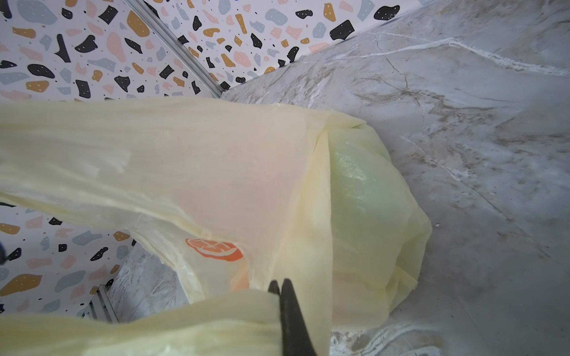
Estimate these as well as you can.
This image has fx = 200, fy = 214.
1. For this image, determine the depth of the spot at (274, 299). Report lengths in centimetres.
7.9 cm.
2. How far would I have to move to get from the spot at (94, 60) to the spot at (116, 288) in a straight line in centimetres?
58.7 cm.
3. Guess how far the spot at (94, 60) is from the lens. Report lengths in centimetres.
55.8 cm.
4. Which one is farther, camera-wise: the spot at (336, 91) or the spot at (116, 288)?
The spot at (116, 288).
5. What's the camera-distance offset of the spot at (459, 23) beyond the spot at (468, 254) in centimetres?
12.6 cm.
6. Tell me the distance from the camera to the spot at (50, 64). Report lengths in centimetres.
50.2 cm.
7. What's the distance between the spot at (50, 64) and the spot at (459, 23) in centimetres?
87.9 cm.
